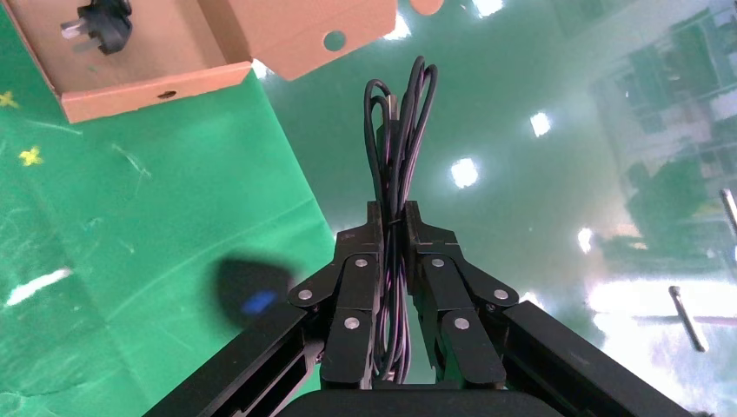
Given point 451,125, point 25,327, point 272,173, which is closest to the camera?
point 25,327

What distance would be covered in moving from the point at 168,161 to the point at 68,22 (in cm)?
16.1

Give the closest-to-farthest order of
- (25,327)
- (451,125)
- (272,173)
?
1. (25,327)
2. (272,173)
3. (451,125)

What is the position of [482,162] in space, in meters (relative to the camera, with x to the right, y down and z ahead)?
(0.197, -0.090, 0.669)

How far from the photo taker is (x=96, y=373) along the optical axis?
336 mm

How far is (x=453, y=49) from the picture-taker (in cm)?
67.8

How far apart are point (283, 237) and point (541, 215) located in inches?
19.38

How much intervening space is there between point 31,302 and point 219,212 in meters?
0.178

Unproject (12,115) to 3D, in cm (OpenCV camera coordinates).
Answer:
(-32.4, -8.7, 34.0)

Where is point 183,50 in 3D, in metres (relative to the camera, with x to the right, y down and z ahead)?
(-0.220, -0.191, 0.442)

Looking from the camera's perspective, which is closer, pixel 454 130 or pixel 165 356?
pixel 165 356

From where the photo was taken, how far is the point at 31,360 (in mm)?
314

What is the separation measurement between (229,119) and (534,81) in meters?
0.605

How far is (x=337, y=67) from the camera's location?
561 mm

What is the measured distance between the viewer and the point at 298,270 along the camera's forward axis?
46.8 centimetres

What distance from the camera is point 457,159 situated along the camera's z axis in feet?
2.117

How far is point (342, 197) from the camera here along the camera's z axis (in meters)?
0.525

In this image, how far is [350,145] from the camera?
1.801 ft

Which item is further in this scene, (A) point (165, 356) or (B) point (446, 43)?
(B) point (446, 43)

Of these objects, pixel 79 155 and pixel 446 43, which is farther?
pixel 446 43

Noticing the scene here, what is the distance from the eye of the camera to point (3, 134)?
0.333 meters

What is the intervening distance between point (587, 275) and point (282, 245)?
0.607 m

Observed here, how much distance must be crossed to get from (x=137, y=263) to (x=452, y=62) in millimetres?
578
